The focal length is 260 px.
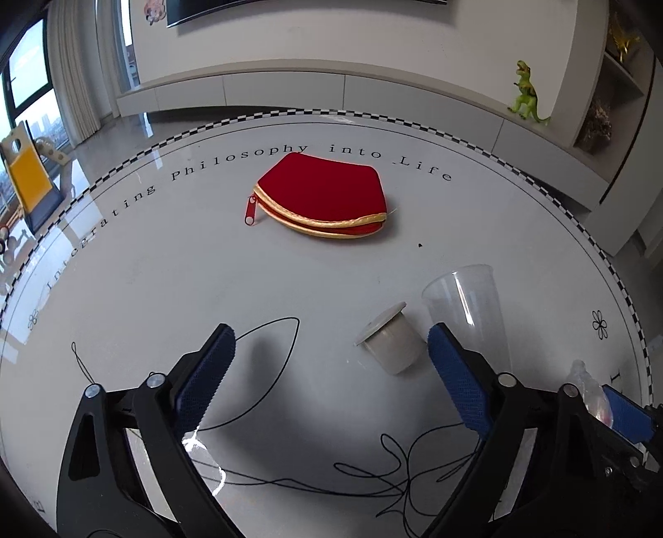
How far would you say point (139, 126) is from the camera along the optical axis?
1484 millimetres

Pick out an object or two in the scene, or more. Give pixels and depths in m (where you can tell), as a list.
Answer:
- loose black string (375, 475)
- small grey capsule cup (390, 339): 0.110 m
- clear plastic cup (468, 306)
- green toy dinosaur (526, 94)
- red zip pouch (323, 198): 0.156 m

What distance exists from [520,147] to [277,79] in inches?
41.35

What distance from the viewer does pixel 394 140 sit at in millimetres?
271

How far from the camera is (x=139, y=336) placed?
119 mm

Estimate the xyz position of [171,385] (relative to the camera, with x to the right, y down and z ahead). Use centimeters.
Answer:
(-5.3, 4.0, 6.5)

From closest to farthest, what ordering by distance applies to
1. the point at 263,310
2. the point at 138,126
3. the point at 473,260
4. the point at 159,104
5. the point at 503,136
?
1. the point at 263,310
2. the point at 473,260
3. the point at 503,136
4. the point at 159,104
5. the point at 138,126

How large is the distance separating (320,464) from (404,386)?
5.6 cm

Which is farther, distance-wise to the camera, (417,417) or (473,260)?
(473,260)

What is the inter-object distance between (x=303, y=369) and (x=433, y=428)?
7.3cm

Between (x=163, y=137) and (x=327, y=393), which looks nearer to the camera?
(x=327, y=393)

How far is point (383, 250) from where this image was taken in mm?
168

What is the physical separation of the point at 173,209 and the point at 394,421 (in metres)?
0.223

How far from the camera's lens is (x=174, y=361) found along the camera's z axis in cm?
11.4

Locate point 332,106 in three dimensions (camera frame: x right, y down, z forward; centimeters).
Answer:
(-0.6, -66.1, 93.2)

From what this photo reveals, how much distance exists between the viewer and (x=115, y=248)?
15.8cm

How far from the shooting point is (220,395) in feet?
0.350

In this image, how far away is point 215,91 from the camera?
1005mm
